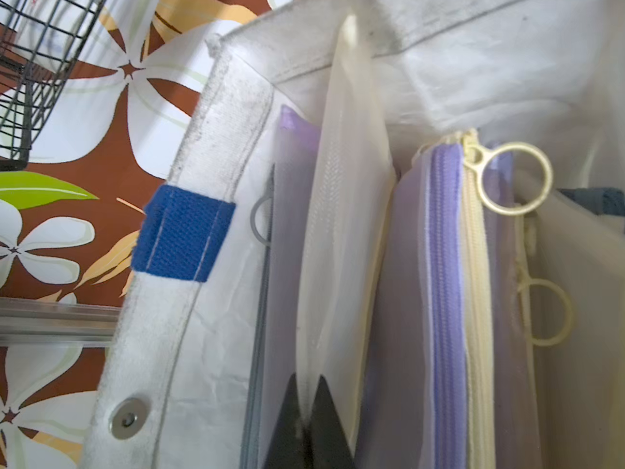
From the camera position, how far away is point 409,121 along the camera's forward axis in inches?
5.20

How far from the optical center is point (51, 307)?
1.360 feet

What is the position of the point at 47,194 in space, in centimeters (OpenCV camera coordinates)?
(-27.2, -3.9, 32.7)

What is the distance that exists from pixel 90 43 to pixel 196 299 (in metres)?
0.244

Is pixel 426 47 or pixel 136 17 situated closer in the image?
pixel 426 47

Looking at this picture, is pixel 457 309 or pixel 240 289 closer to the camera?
pixel 457 309

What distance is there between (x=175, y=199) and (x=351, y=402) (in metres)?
0.104

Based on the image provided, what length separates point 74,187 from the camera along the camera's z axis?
1.102 ft

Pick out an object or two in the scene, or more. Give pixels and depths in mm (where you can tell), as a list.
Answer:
- cream pencil pouch (345, 226)
- purple pouch (442, 301): 98 mm

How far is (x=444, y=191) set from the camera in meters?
0.101

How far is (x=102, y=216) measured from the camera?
37.2 cm

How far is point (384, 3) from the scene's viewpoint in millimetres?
87

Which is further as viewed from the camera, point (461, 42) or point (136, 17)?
point (136, 17)

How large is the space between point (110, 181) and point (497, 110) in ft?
1.215

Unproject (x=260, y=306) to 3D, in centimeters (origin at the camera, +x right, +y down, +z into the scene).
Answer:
(-2.7, 3.4, 17.0)

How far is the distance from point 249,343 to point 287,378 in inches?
2.14

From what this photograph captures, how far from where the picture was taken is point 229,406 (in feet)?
0.586

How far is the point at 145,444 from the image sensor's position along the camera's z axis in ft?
0.488
